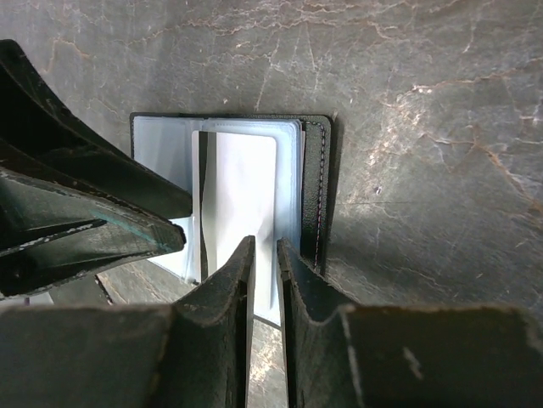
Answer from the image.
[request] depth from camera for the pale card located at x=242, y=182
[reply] 15.7 cm
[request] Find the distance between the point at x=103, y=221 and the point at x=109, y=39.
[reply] 16.8 cm
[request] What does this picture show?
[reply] A black gripper is poised over an open, stitched dark holder with pale contents, lying on a grey, veined surface.
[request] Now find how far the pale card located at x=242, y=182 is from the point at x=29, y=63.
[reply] 12.4 cm
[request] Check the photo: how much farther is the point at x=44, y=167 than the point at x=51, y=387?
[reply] 10.7 cm
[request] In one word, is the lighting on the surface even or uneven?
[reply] Uneven
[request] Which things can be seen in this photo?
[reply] Black gripper parts, an open dark holder with clear sleeves and a white card, and a grey marbled surface are in view.
